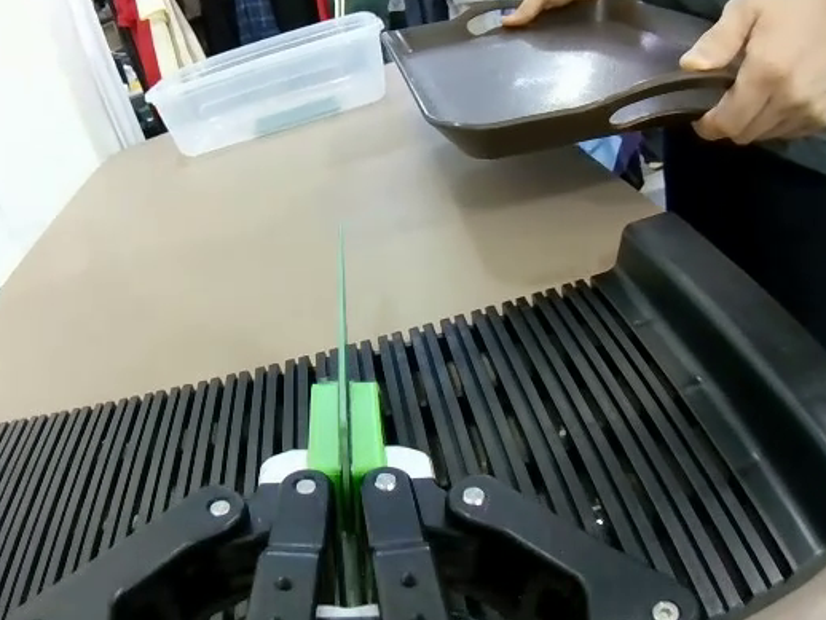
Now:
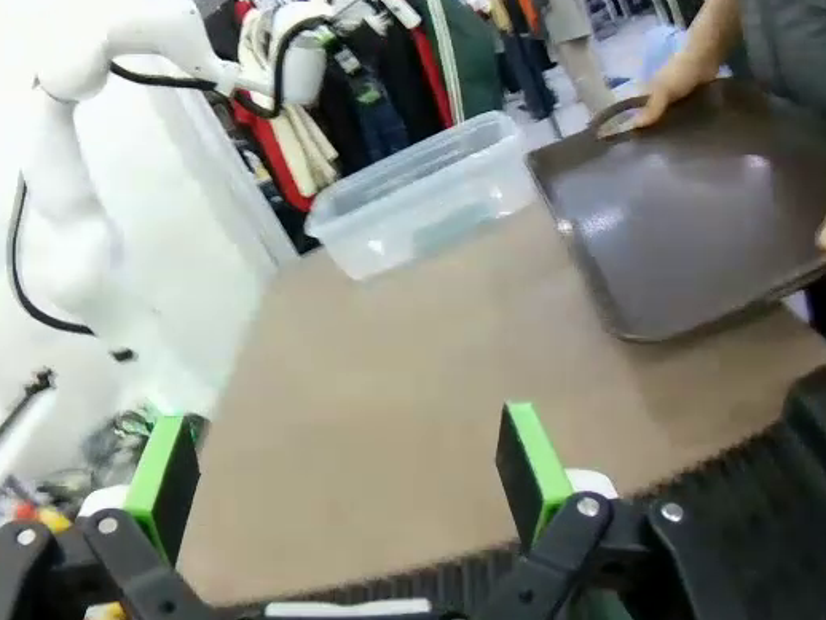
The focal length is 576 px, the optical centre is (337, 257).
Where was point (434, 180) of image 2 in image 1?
[284, 54]
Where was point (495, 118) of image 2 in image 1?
[363, 16]
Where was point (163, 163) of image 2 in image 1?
[36, 54]
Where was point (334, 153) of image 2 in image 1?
hidden
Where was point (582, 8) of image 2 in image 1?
out of view
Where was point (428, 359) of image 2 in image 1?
[240, 216]
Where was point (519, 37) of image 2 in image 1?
out of view
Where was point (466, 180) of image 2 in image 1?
[317, 59]
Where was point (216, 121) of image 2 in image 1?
[98, 22]
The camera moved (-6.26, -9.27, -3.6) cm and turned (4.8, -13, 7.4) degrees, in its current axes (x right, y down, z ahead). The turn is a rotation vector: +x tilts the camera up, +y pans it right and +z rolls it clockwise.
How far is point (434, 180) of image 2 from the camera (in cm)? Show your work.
Match in image 1: (284, 54)
Lens distortion: too large to triangulate
Depth by eye ≈ 73.0 cm
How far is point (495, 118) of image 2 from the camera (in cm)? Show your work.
Match in image 1: (363, 16)
Lens distortion: too large to triangulate
Depth by eye ≈ 86.7 cm
